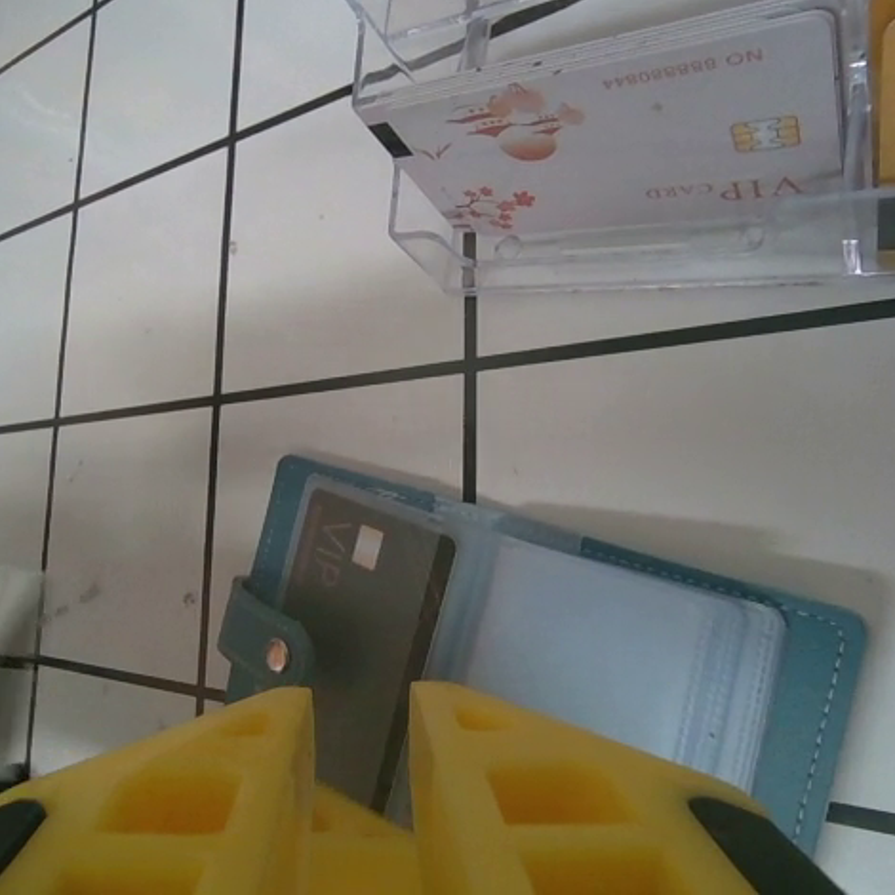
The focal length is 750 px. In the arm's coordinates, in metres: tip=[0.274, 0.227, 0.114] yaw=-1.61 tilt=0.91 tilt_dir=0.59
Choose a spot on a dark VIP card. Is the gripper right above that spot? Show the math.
Dark VIP card: at (376, 600)
Spot straight below the gripper: (606, 676)
Error right in the picture: about -0.061 m
Error up in the picture: about 0.018 m
Picture right, in the arm's axes = (cos(yaw), sin(yaw)) = (cos(-1.61), sin(-1.61)) = (-0.039, -0.999)
Picture up, in the arm's axes = (-sin(yaw), cos(yaw)) = (0.999, -0.039)
Move = error right * picture right + error up * picture up = -0.061 * (-0.039, -0.999) + 0.018 * (0.999, -0.039) = (0.020, 0.060) m
New position = tip + move = (0.274, 0.227) + (0.020, 0.060) = (0.294, 0.287) m
Length of the move = sqrt(0.020^2 + 0.060^2) = 0.063 m
Lined up (within 0.02 m)? 0.063 >= 0.02, so no
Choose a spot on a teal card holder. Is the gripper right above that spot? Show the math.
Teal card holder: at (604, 638)
Spot straight below the gripper: (606, 676)
Error right in the picture: about 0.001 m
Error up in the picture: about 0.008 m
Picture right, in the arm's axes = (cos(yaw), sin(yaw)) = (cos(-1.61), sin(-1.61)) = (-0.039, -0.999)
Picture up, in the arm's axes = (-sin(yaw), cos(yaw)) = (0.999, -0.039)
Move = error right * picture right + error up * picture up = 0.001 * (-0.039, -0.999) + 0.008 * (0.999, -0.039) = (0.008, -0.001) m
New position = tip + move = (0.274, 0.227) + (0.008, -0.001) = (0.282, 0.226) m
Length of the move = sqrt(0.008^2 + (-0.001)^2) = 0.008 m
Lined up (within 0.02 m)? 0.008 < 0.02, so yes
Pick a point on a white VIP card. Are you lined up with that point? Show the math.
White VIP card: at (614, 143)
Spot straight below the gripper: (606, 676)
Error right in the picture: about 0.021 m
Error up in the picture: about 0.107 m
Picture right, in the arm's axes = (cos(yaw), sin(yaw)) = (cos(-1.61), sin(-1.61)) = (-0.039, -0.999)
Picture up, in the arm's axes = (-sin(yaw), cos(yaw)) = (0.999, -0.039)
Move = error right * picture right + error up * picture up = 0.021 * (-0.039, -0.999) + 0.107 * (0.999, -0.039) = (0.106, -0.025) m
New position = tip + move = (0.274, 0.227) + (0.106, -0.025) = (0.380, 0.202) m
Length of the move = sqrt(0.106^2 + (-0.025)^2) = 0.109 m
Lined up (within 0.02 m)? 0.109 >= 0.02, so no
